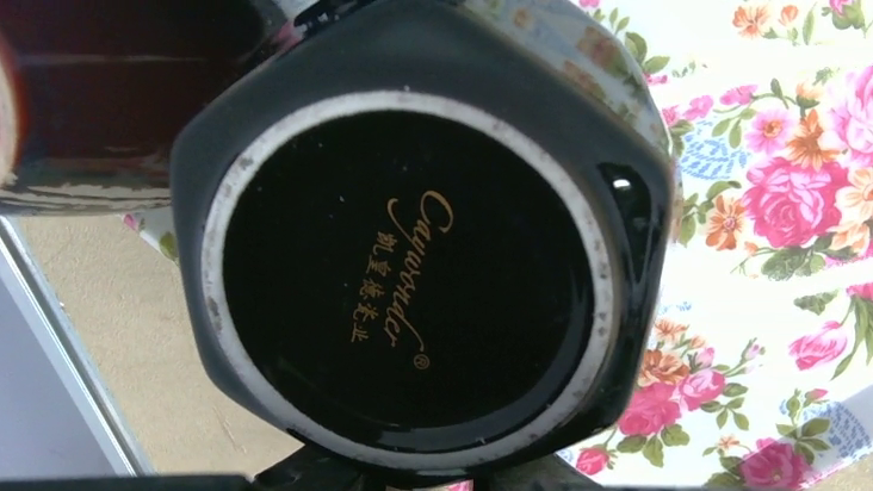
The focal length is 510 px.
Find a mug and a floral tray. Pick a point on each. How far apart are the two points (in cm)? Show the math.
Mug: pixel (426, 203), depth ~ 7.5 cm
Floral tray: pixel (809, 352), depth ~ 17.7 cm
Gap across the image ~ 12.9 cm
Depth gap = 17.7 - 7.5 = 10.2 cm
Distance = sqrt(gap across the image**2 + depth gap**2) = sqrt(12.9**2 + 10.2**2) = 16.4 cm
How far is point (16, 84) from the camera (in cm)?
8.0
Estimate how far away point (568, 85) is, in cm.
6.6
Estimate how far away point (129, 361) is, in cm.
20.7
